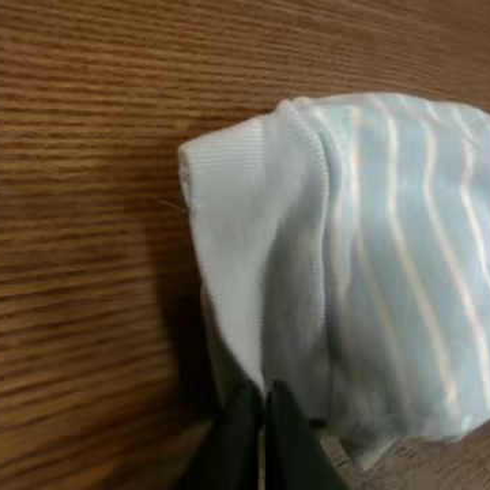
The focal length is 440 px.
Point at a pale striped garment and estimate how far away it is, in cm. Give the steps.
Pixel: (438, 242)
Edge pixels: (411, 97), (472, 429)
Span in the image = √((472 − 411)² + (429 − 97)²) = 338 px
Real span ≈ 8.3 cm
Distance from the camera = focal length × real span ÷ span in the image = 440 × 8.3 ÷ 338 = 10.8 cm
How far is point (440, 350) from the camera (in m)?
0.094
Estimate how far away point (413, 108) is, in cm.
11.7
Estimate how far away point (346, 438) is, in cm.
10.1
